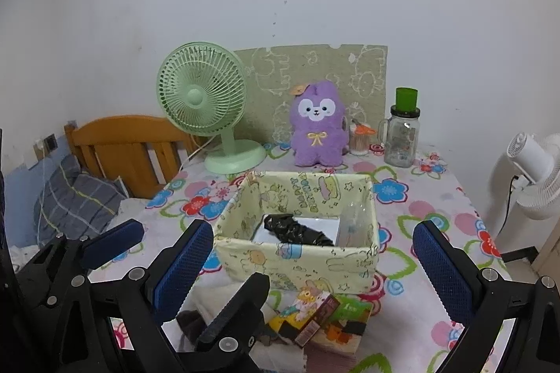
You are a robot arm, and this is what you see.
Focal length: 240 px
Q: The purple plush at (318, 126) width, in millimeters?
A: 131 millimeters
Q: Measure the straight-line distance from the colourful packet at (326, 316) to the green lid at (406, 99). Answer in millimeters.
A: 454 millimeters
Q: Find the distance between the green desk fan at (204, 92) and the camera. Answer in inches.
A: 18 inches or so.
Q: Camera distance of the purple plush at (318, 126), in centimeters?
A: It's 57 centimeters away.
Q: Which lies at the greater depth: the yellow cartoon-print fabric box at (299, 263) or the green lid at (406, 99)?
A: It's the green lid.
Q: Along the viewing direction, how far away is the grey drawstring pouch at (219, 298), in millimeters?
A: 242 millimeters from the camera.
